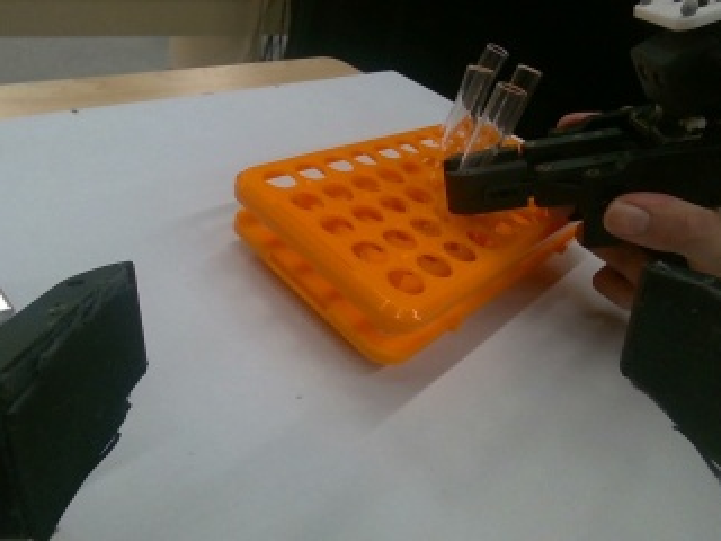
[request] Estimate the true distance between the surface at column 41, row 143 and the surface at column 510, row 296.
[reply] 32.0 cm
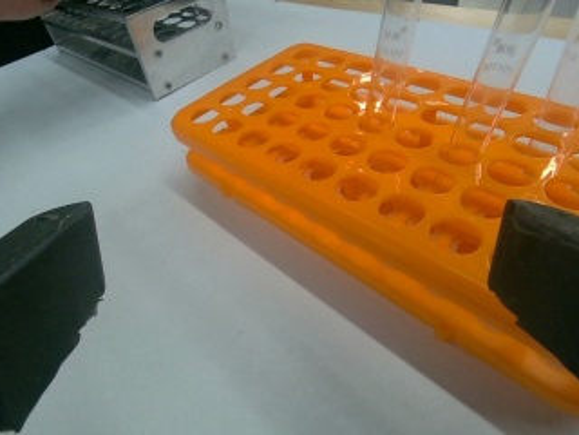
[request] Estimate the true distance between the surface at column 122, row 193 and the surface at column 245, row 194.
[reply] 10.9 cm
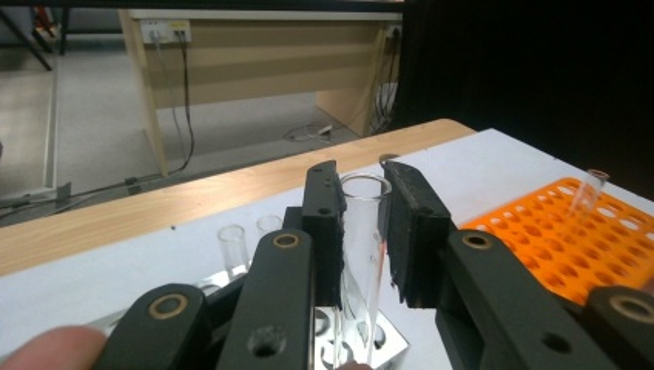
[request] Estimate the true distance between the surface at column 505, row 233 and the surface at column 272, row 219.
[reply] 23.8 cm
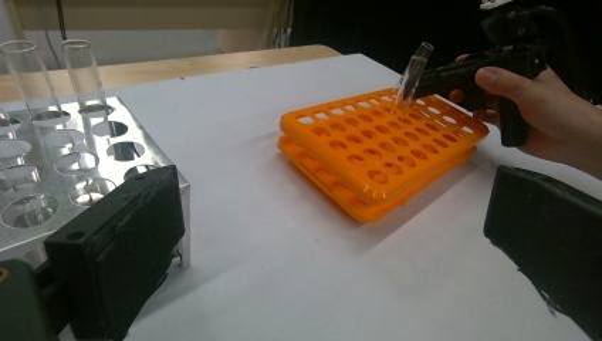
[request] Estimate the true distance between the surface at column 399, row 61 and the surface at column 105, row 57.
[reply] 165.9 cm
